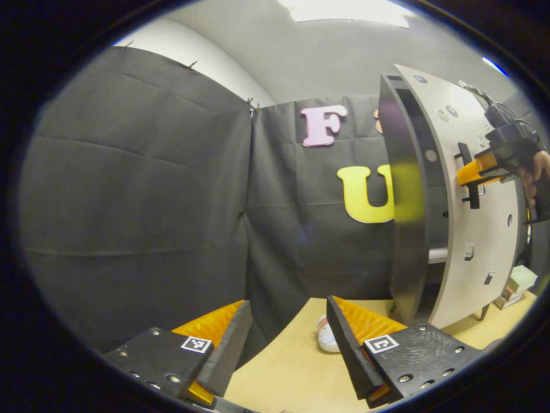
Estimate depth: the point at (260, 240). 40.2 inches
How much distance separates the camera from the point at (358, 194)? 32.7 inches
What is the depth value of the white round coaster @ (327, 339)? 15.2 inches
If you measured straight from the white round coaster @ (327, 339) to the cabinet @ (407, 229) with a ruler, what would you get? 18.2 inches
